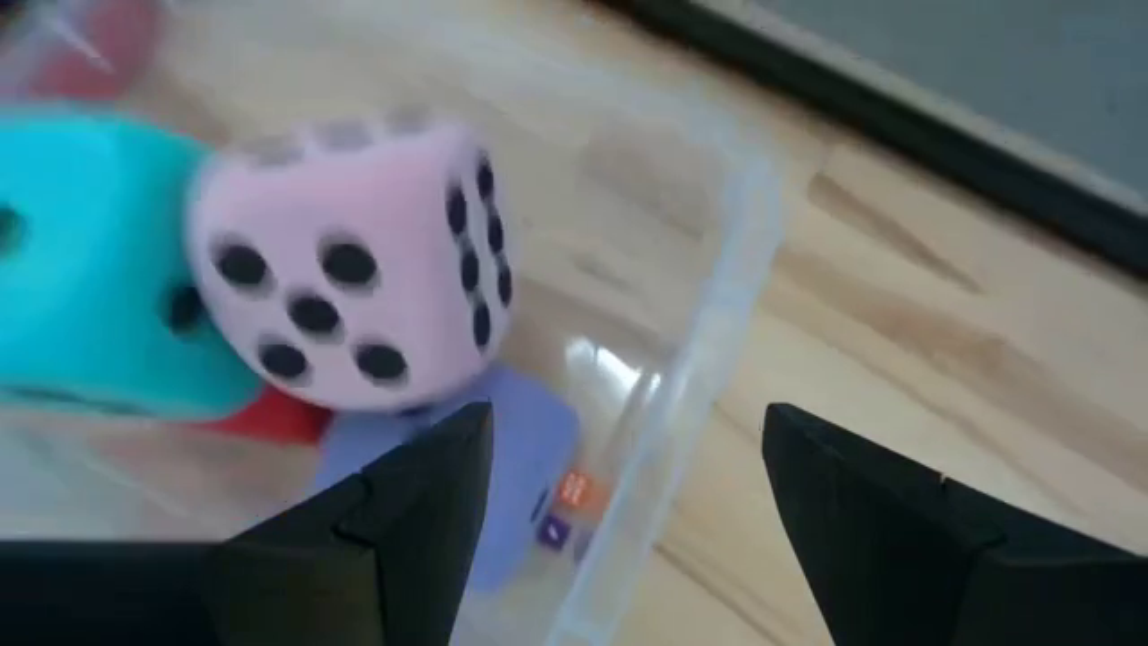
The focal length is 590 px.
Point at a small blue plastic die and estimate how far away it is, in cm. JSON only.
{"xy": [113, 347], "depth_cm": 15.8}
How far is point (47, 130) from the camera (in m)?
0.16
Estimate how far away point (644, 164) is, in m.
0.34
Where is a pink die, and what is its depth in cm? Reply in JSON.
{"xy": [348, 234], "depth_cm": 15.9}
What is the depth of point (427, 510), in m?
0.07
